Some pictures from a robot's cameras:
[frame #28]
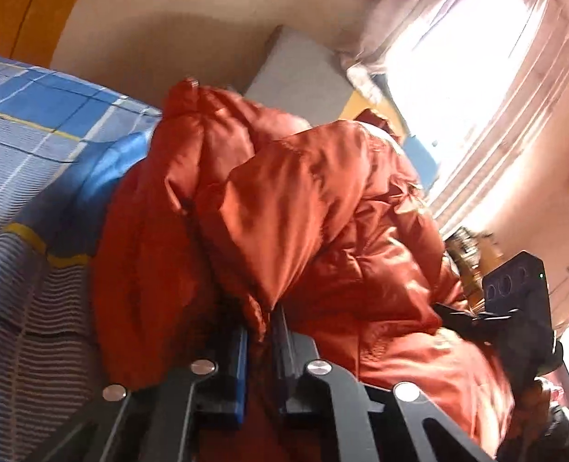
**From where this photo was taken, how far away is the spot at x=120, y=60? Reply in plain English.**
The distance between the lens and the spot at x=120, y=60 is 103.3 cm.

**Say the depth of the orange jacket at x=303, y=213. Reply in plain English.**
The orange jacket at x=303, y=213 has a depth from the camera of 11.6 cm.

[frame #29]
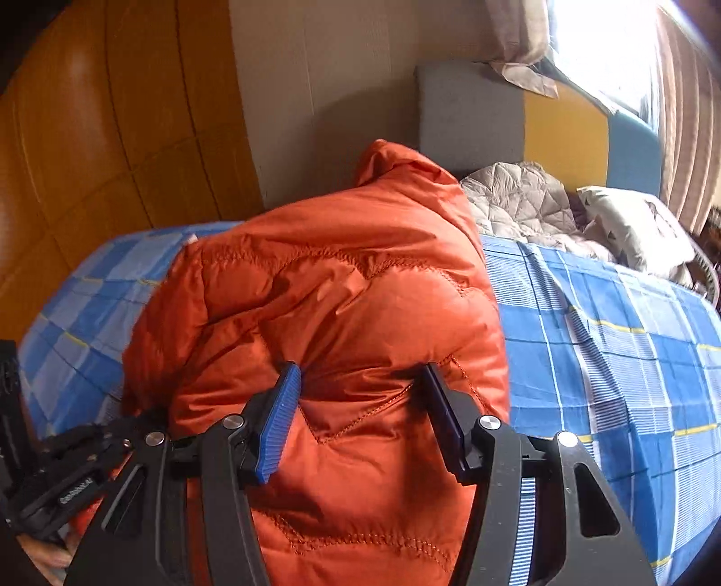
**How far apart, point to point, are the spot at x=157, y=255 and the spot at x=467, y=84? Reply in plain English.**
The Euclidean distance from the spot at x=157, y=255 to the spot at x=467, y=84 measures 102.6 cm.

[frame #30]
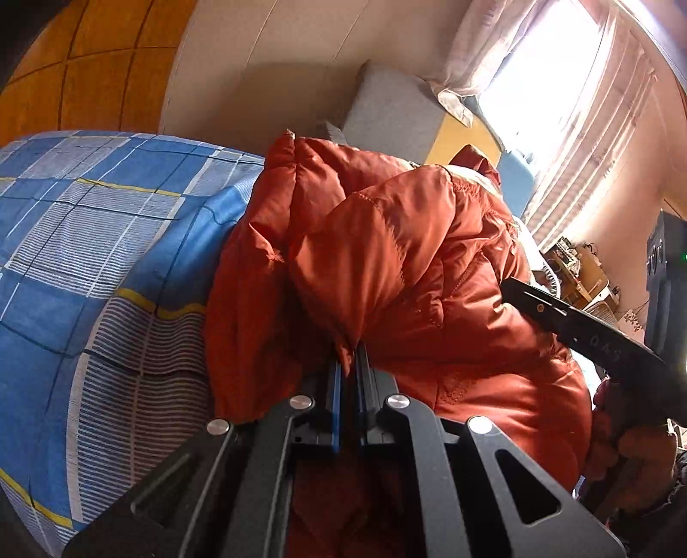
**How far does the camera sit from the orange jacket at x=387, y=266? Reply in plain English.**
The orange jacket at x=387, y=266 sits 12.2 cm from the camera.

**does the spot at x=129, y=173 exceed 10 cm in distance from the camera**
yes

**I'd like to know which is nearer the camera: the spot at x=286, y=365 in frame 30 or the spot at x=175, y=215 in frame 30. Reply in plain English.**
Between the spot at x=175, y=215 in frame 30 and the spot at x=286, y=365 in frame 30, the nearer to the camera turns out to be the spot at x=286, y=365 in frame 30.

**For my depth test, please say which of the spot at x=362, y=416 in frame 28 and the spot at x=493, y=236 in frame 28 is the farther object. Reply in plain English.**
Seen from the camera, of the spot at x=362, y=416 in frame 28 and the spot at x=493, y=236 in frame 28 the further one is the spot at x=493, y=236 in frame 28.

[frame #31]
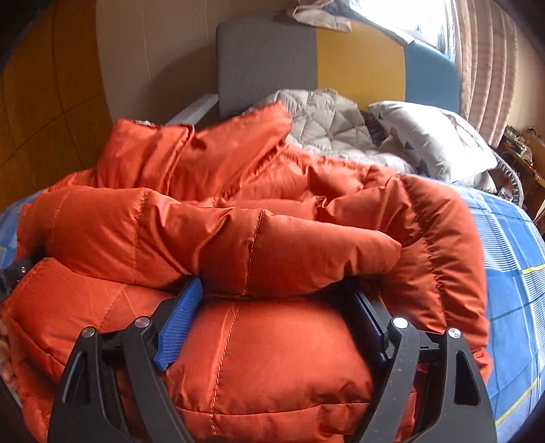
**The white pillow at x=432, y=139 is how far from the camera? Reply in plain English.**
The depth of the white pillow at x=432, y=139 is 39.0 cm.

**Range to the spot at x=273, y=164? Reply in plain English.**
Along the camera's viewing axis, the spot at x=273, y=164 is 18.4 cm out.

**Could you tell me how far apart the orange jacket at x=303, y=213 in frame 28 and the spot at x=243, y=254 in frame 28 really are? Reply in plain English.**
From the orange jacket at x=303, y=213 in frame 28 to the spot at x=243, y=254 in frame 28 it is 3.1 cm.

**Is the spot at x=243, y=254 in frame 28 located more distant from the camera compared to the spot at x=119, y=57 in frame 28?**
no

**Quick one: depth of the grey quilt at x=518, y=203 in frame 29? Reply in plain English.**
Relative to the camera, the grey quilt at x=518, y=203 in frame 29 sits at a depth of 67.3 cm.

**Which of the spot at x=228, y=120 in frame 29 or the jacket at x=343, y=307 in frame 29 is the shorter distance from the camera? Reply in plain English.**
Of the spot at x=228, y=120 in frame 29 and the jacket at x=343, y=307 in frame 29, the shallower in depth is the jacket at x=343, y=307 in frame 29.

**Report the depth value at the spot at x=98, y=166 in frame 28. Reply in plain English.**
Relative to the camera, the spot at x=98, y=166 in frame 28 sits at a depth of 21.4 cm.

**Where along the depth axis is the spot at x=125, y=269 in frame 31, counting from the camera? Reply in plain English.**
From the lens, the spot at x=125, y=269 in frame 31 is about 10.1 cm away.

